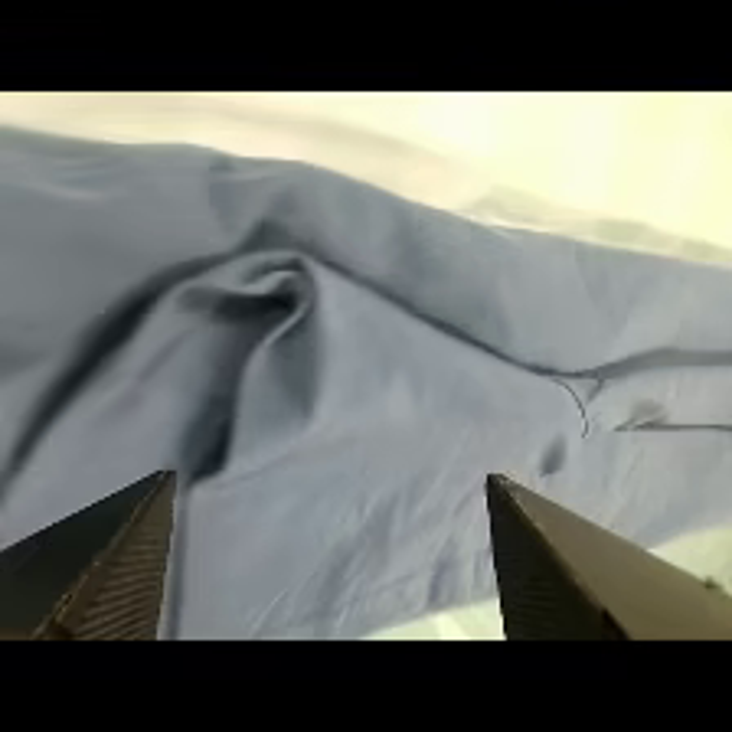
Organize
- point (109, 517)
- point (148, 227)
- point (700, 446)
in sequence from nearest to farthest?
point (109, 517) < point (148, 227) < point (700, 446)

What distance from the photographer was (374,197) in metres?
0.25

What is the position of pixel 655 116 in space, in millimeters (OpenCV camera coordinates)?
(131, -110, 329)

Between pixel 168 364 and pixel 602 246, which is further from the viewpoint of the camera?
pixel 602 246

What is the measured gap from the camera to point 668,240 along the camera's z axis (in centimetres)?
37.3

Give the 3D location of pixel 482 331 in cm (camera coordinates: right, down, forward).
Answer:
(5.6, -1.9, 31.2)

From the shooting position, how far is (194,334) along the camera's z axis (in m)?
0.23

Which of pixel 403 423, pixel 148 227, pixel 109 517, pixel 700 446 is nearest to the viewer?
pixel 109 517

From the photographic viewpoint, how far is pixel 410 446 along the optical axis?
0.31 meters

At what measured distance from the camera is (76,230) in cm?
19.7

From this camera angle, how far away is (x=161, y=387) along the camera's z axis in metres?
0.23

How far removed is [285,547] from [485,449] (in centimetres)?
10.5

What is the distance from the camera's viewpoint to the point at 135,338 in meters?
0.22

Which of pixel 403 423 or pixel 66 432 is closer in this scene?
pixel 66 432

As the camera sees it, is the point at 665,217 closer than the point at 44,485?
No

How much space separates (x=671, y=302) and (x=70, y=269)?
0.985 ft

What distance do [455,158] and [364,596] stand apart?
0.584 feet

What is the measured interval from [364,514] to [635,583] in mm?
229

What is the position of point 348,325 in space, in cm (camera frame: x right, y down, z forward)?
(0.2, -1.8, 26.4)

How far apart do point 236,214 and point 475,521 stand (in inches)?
7.76

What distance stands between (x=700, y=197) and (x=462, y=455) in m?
0.18

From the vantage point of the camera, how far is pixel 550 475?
15.17 inches

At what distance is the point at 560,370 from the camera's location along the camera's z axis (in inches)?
14.13
